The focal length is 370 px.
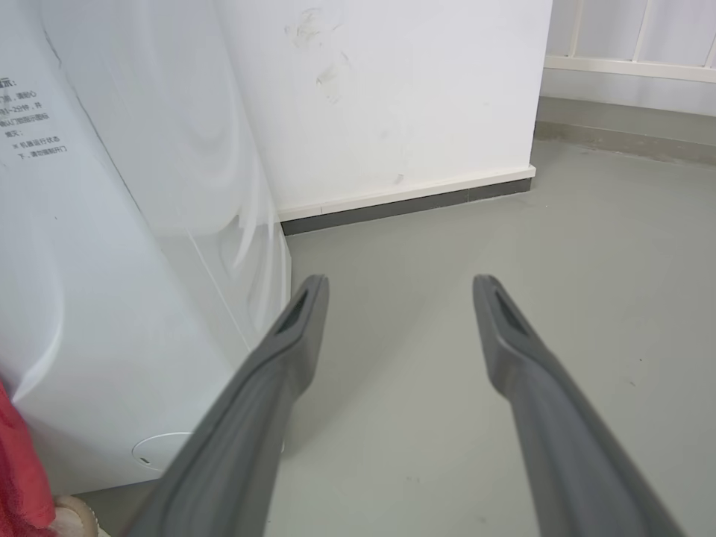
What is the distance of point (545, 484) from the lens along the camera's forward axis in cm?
6.5

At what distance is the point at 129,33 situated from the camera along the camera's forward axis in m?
0.308

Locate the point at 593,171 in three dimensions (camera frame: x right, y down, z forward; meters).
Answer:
(0.718, -0.299, 1.052)

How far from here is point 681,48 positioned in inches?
40.63

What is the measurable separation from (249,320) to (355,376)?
237 millimetres

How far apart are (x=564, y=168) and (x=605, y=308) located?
0.598 m

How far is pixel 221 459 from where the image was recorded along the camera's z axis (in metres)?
0.064

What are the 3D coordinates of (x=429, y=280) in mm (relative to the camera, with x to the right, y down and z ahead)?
(157, 26, 794)

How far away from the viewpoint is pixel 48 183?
0.255 metres

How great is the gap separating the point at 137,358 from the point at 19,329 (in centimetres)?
10.6

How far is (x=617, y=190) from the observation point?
0.953m

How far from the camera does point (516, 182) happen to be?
976 mm

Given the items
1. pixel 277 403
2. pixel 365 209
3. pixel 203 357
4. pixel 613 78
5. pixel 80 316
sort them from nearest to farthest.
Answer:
pixel 277 403
pixel 80 316
pixel 203 357
pixel 365 209
pixel 613 78

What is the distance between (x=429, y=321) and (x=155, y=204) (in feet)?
1.723

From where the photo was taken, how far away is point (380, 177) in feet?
3.073

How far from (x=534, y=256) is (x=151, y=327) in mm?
743

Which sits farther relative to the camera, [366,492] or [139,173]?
[366,492]

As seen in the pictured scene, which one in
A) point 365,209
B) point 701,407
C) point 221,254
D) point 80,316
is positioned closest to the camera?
point 80,316

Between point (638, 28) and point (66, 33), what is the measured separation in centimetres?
149.3

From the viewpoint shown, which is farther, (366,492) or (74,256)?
(366,492)

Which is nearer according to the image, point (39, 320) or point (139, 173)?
point (139, 173)

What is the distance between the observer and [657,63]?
3.570 feet

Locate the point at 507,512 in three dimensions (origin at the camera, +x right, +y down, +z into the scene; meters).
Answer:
(0.190, 0.312, 0.449)
